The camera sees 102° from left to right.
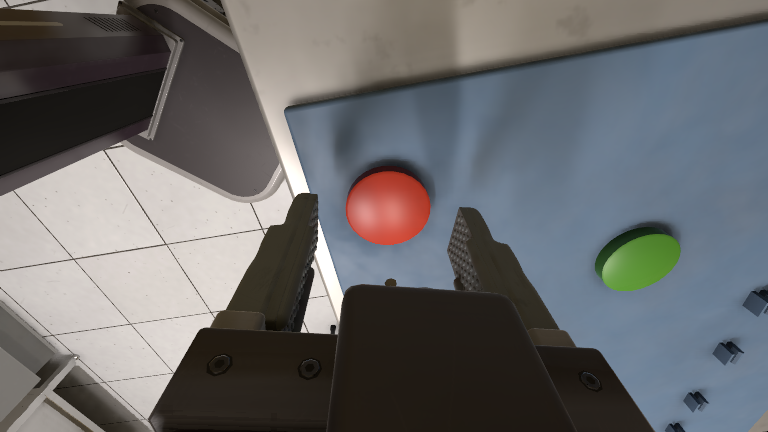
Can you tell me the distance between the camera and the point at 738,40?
0.500 feet

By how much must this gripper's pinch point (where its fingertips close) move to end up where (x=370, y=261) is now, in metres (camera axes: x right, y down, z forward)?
(-0.011, 0.028, 0.059)

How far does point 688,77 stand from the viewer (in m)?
0.160

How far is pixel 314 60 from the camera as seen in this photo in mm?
158

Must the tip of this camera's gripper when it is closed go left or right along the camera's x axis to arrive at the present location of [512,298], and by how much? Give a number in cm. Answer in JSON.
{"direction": "right", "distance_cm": 4.1}

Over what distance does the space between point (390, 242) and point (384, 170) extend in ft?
0.158

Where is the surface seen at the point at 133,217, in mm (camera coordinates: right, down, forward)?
(-944, 6, 1170)

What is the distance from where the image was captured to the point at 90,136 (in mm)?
564

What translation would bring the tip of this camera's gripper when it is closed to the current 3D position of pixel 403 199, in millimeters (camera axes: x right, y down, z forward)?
(10, -14, 23)

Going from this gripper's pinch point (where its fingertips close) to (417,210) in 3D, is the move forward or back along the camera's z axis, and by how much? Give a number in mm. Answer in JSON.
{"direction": "forward", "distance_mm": 27}

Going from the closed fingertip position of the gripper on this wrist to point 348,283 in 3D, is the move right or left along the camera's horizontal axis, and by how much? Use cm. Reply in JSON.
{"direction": "left", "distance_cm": 2.7}

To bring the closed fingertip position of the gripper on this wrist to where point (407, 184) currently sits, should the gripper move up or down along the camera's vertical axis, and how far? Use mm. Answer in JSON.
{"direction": "up", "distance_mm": 22}

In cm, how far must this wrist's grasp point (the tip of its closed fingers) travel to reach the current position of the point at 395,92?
6.8

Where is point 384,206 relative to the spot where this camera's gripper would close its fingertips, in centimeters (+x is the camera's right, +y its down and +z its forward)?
(-0.1, -1.0, 2.5)

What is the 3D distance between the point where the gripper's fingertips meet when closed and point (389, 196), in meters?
0.027

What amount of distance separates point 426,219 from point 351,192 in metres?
0.048

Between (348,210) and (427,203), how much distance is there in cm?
4.7

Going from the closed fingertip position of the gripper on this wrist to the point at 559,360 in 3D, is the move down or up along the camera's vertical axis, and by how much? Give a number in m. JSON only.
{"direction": "down", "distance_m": 0.030}

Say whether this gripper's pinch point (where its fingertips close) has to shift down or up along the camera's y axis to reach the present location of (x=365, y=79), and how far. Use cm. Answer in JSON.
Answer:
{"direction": "up", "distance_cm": 7.6}

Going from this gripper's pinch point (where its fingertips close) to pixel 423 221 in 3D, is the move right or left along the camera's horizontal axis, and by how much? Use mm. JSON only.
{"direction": "right", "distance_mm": 23}
